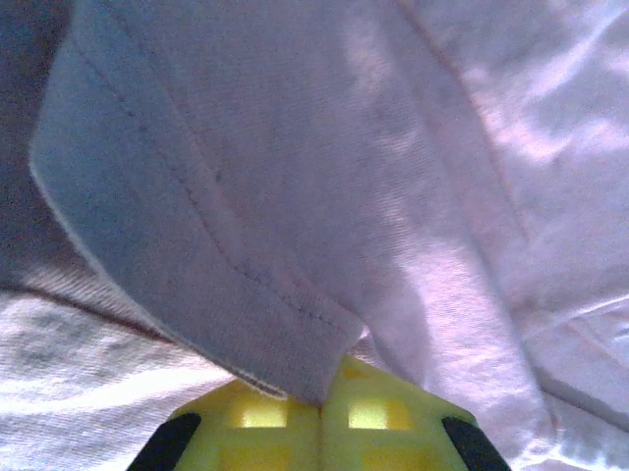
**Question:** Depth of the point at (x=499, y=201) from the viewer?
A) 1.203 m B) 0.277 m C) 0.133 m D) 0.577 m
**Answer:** C

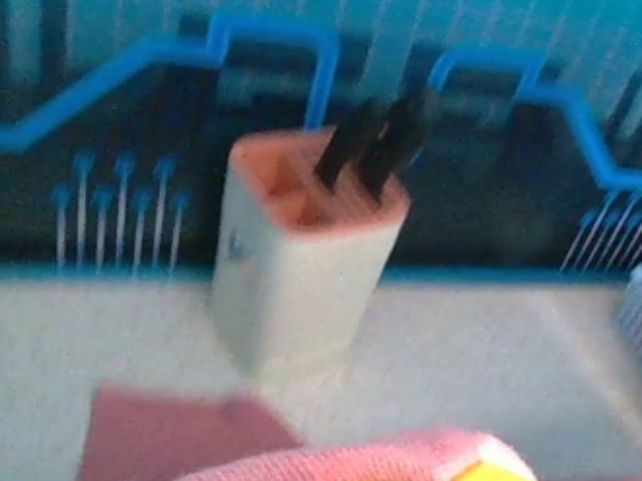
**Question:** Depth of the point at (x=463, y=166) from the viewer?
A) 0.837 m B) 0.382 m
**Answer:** A

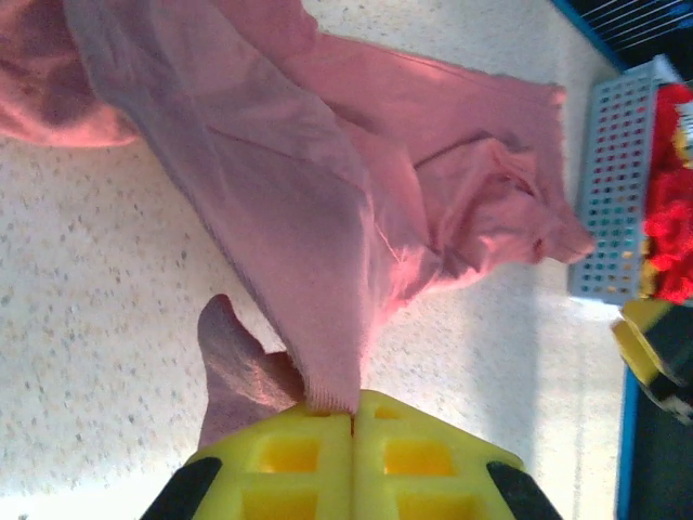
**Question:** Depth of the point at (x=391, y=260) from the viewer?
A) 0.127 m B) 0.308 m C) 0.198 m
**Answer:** B

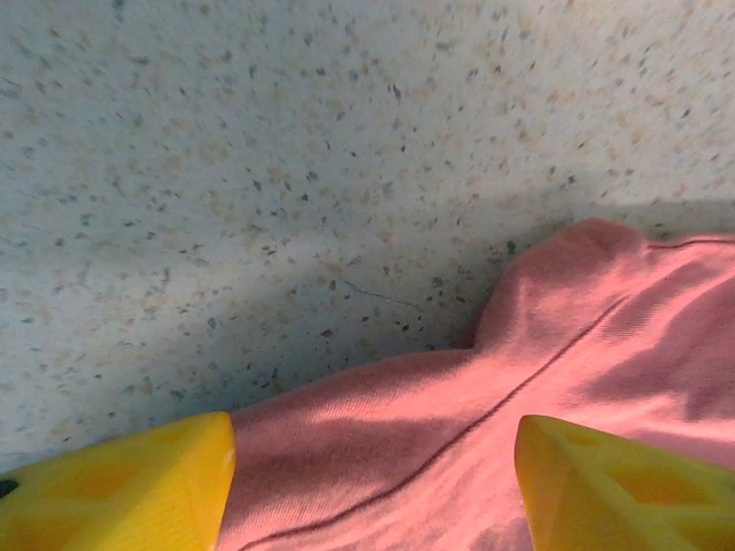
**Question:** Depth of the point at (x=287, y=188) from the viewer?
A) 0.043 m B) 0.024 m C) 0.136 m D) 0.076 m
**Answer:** C

